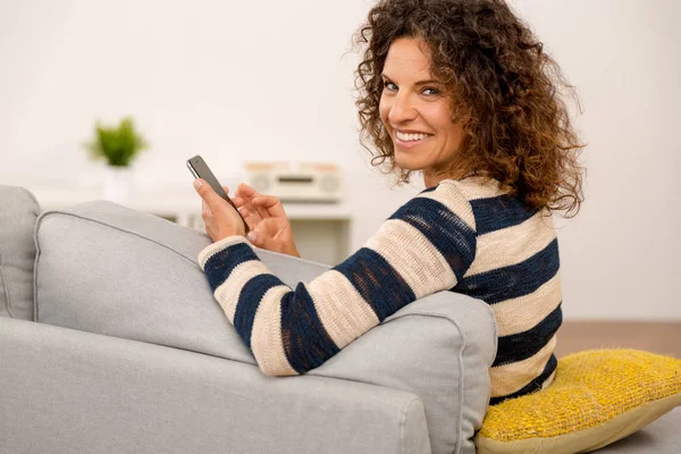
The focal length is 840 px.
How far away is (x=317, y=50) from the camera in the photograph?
389 centimetres

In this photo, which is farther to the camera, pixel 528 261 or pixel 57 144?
pixel 57 144

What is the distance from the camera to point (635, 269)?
4.16 m

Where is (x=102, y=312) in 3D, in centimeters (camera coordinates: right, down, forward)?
(-33, 12, 116)

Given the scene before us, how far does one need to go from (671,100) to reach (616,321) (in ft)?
3.68

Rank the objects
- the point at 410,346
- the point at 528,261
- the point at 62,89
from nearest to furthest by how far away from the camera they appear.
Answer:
the point at 410,346 → the point at 528,261 → the point at 62,89

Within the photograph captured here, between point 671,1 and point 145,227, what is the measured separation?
3621 mm

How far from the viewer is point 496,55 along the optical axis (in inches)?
52.4

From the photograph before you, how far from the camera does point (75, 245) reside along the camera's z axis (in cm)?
118

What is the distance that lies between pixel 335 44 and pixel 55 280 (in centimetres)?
289

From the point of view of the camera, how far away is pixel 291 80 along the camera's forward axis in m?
3.90

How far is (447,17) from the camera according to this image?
52.5 inches

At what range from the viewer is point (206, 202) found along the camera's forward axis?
4.54 ft

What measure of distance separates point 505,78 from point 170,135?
2.68 m

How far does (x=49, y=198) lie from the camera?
339 cm

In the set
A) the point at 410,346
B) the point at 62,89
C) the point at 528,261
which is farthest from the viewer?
the point at 62,89

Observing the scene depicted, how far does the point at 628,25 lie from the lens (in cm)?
408

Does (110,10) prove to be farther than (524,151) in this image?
Yes

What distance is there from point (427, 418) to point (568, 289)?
329cm

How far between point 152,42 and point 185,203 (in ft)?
2.84

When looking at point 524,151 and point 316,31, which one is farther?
point 316,31

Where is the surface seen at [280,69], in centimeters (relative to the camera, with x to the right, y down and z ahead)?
(-28, -73, 389)

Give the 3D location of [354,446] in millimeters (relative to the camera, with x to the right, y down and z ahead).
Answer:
(16, 252, 960)
